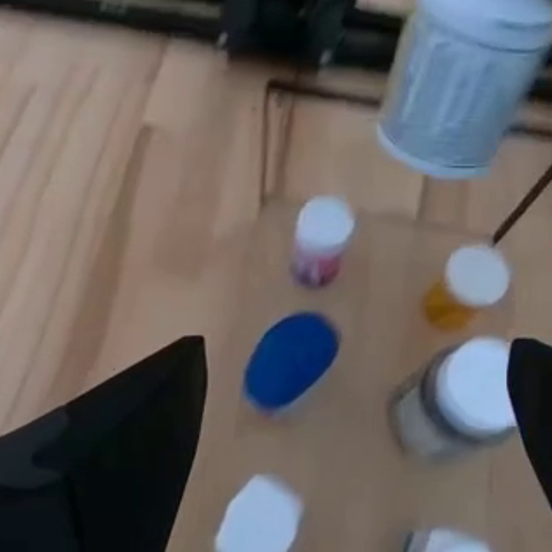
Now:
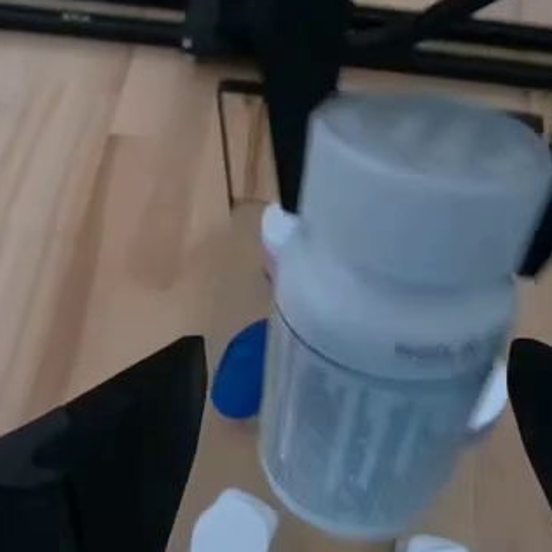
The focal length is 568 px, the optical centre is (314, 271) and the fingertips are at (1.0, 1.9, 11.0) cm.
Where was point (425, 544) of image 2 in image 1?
[444, 538]
